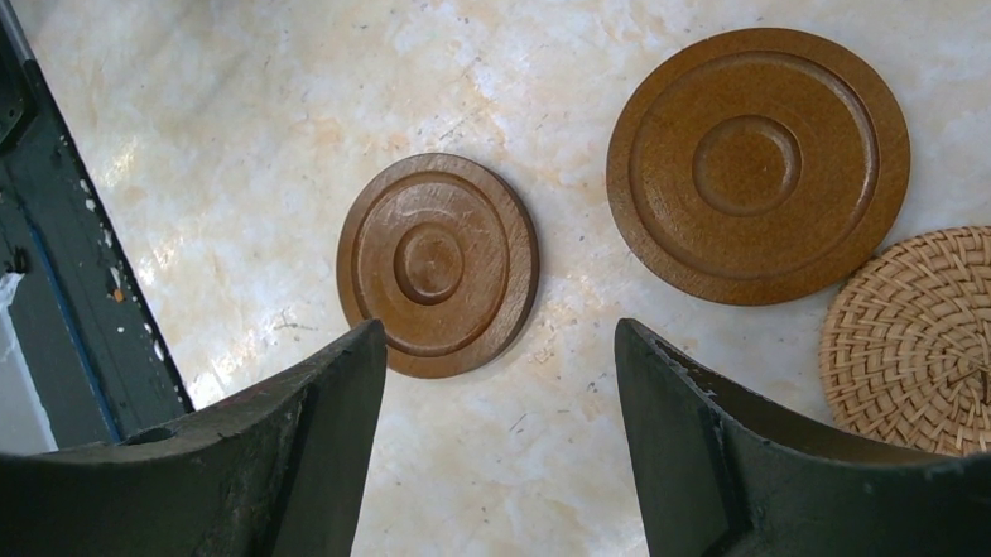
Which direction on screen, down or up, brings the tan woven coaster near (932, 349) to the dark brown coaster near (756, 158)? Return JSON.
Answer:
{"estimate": "up"}
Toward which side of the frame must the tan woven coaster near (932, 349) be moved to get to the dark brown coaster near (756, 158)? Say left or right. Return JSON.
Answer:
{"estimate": "left"}
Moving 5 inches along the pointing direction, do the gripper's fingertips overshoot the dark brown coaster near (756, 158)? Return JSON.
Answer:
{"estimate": true}
